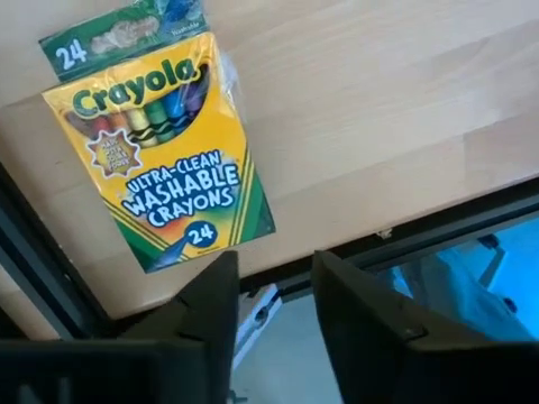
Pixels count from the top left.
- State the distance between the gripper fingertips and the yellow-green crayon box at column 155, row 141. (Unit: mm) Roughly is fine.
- About 78 mm.
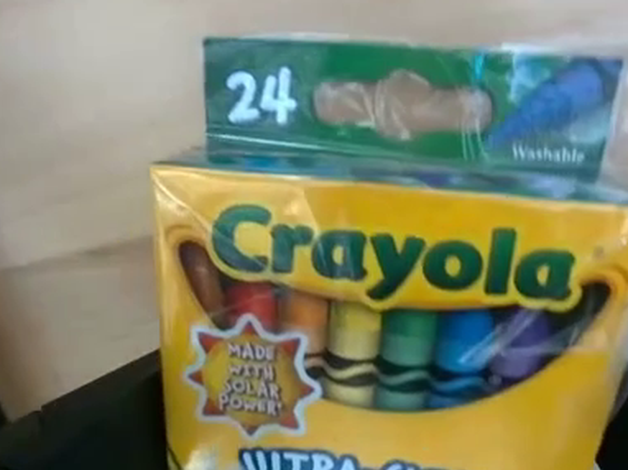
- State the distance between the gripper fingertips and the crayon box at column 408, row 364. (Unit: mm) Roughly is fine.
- About 38 mm.
